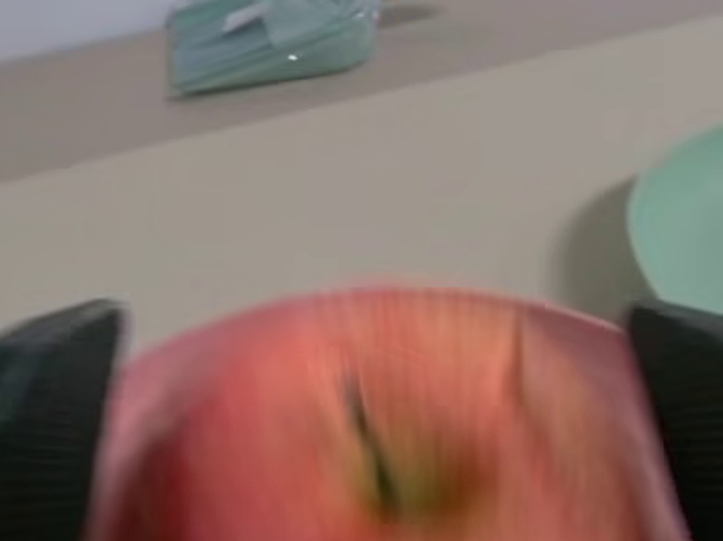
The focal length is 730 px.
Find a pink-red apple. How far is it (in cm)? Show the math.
Location: (384, 506)
Endpoints: (121, 495), (644, 495)
Size in pixels = 644 - 121 = 523 px
Actual size: about 6.0 cm
Depth = focal length * actual size / size in pixels = 730 * 6.0 / 523 = 8.4 cm
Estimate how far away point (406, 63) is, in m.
0.425
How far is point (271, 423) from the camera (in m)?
0.087
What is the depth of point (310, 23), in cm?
46.3
